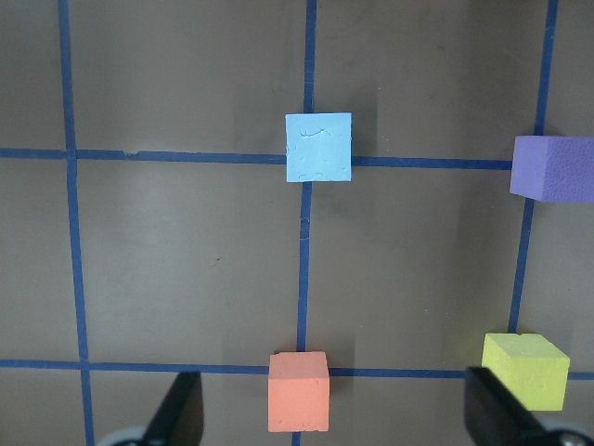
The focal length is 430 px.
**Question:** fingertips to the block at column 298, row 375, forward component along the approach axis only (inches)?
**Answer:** around 10.6 in

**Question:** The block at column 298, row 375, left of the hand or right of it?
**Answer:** left

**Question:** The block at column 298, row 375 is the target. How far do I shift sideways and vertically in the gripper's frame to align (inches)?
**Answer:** left 0.5 in and down 5.1 in

